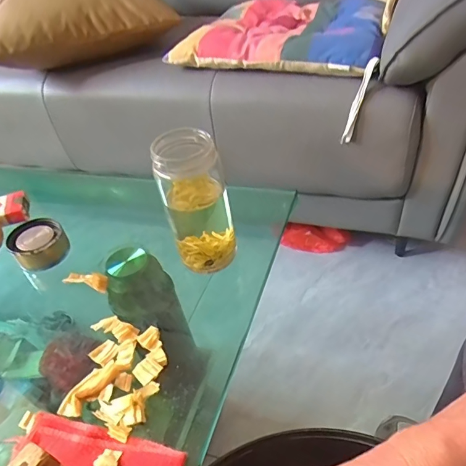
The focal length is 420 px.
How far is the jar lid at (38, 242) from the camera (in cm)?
54.9
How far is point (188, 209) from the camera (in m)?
0.43
